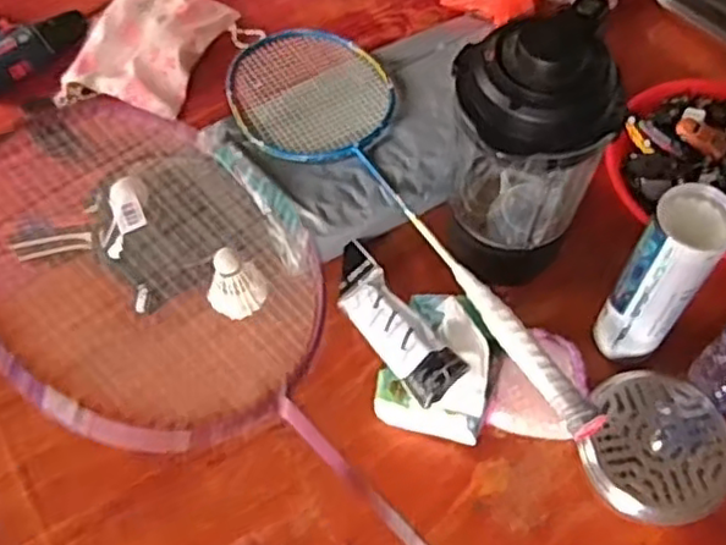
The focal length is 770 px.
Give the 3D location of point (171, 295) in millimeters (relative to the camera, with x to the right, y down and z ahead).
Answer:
(-204, 24, 828)

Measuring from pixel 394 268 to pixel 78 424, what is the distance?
0.505 m

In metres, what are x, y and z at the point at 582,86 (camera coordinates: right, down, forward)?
(0.181, -0.154, 0.628)

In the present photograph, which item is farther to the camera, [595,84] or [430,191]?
[430,191]

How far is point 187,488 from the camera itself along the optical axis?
0.746m

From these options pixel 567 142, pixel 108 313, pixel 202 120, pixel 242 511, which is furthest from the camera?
pixel 202 120

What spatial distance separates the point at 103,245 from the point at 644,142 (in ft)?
2.042

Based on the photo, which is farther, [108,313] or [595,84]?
[108,313]

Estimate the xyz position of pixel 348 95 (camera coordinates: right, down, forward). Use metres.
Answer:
(-0.017, -0.216, 0.938)

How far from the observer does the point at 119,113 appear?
51.8 cm

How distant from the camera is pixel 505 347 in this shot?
28.52 inches

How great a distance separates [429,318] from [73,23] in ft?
2.059

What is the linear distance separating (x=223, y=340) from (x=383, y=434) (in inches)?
7.57

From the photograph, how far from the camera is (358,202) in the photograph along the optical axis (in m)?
0.847

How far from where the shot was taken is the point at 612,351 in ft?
2.572

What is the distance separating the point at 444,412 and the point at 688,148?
0.432m

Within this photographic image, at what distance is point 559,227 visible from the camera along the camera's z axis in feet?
2.556

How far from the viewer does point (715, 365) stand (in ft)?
2.366

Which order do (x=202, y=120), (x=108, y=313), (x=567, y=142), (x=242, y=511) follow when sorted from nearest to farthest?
(x=567, y=142)
(x=242, y=511)
(x=108, y=313)
(x=202, y=120)

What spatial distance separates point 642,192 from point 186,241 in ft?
1.684

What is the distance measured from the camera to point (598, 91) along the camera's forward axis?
0.635 m

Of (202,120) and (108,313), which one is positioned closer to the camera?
(108,313)

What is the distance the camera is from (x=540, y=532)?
0.713m
